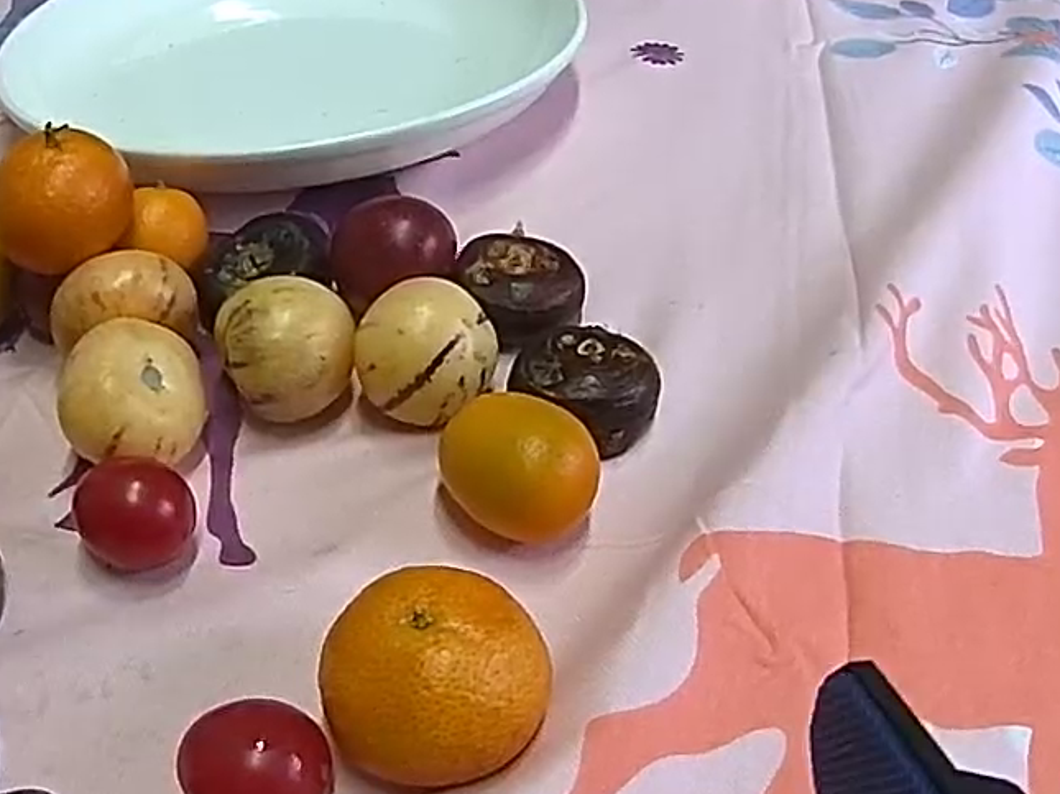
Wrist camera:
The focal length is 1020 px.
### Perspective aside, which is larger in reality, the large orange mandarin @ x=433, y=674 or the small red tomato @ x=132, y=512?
The large orange mandarin.

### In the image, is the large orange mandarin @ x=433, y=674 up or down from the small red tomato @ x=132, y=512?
Down.

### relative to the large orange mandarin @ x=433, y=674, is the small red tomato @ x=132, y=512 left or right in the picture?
Left.

